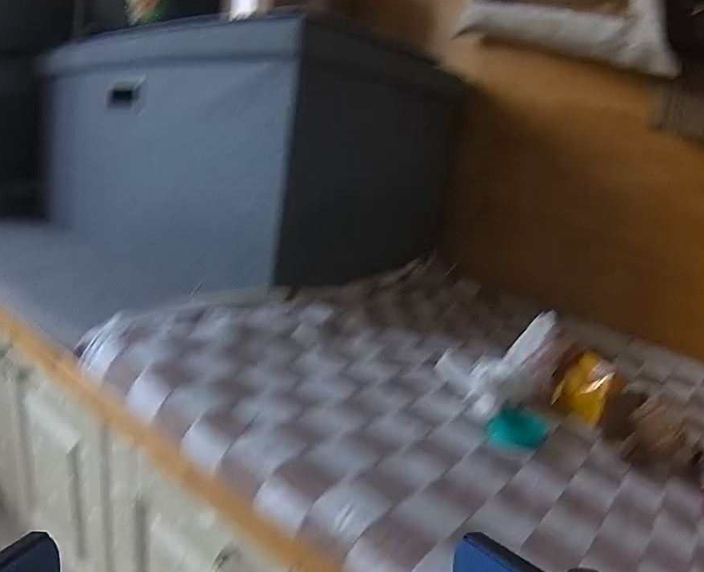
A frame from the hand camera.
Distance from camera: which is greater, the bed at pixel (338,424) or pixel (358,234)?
Pixel (358,234).
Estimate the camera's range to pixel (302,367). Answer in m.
0.556 meters.
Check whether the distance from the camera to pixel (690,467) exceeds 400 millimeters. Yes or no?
Yes.
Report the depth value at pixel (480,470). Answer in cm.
43.5 centimeters.
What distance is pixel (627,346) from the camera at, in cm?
77.9 centimeters.
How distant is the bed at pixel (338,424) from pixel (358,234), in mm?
379 millimeters.
